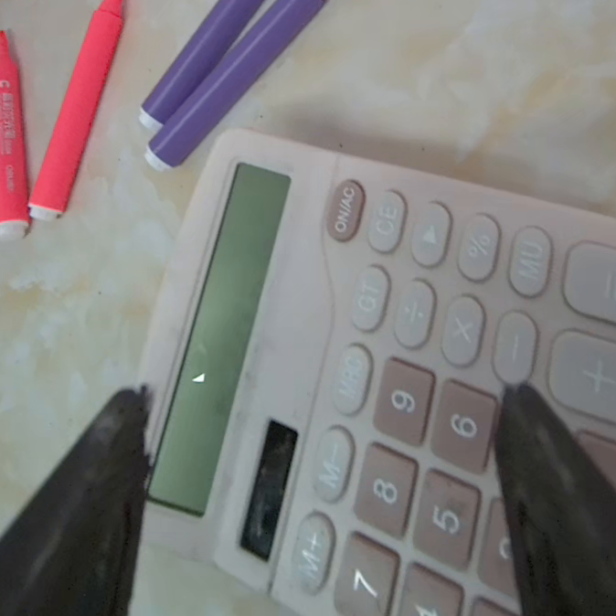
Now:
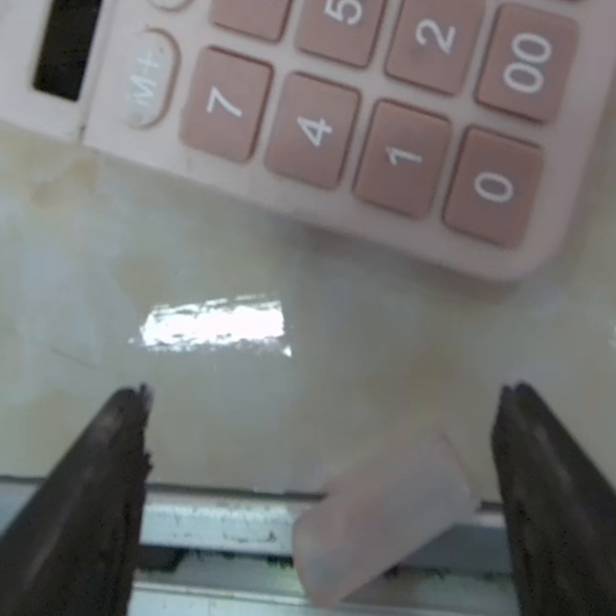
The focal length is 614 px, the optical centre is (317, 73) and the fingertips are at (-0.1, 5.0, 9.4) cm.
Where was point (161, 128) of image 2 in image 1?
[322, 596]
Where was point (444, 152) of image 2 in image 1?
out of view
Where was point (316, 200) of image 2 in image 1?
out of view
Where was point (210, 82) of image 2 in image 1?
[355, 565]
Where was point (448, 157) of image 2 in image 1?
out of view
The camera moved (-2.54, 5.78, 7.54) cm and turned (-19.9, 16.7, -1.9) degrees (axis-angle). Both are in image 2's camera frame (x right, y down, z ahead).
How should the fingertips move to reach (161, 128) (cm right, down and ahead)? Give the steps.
Match in image 1: (322, 596)
Lens distortion: small, but non-square pixels can throw off triangulation
Depth ≈ 11.7 cm
Right of the camera = (x - centre x) × depth / focal length = (161 - 317) × 11.7 / 614 = -3.0 cm
Down from the camera = (y - centre y) × depth / focal length = (128 - 73) × 11.7 / 614 = 1.0 cm
From the fingertips = (right, down, depth) - fingertips = (-3.0, 1.0, 11.7) - (-0.1, 5.0, 9.4) = (-2.9, -4.0, 2.3) cm
Between the fingers? no
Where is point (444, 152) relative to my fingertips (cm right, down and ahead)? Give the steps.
Match in image 1: out of view, so can't triangulate
Depth ≈ 11.0 cm
Right of the camera = (x - centre x) × depth / focal length = (444 - 317) × 11.0 / 614 = 2.3 cm
Down from the camera = (y - centre y) × depth / focal length = (152 - 73) × 11.0 / 614 = 1.4 cm
From the fingertips = (right, down, depth) - fingertips = (2.3, 1.4, 11.0) - (-0.1, 5.0, 9.4) = (2.4, -3.6, 1.6) cm
Between the fingers? no
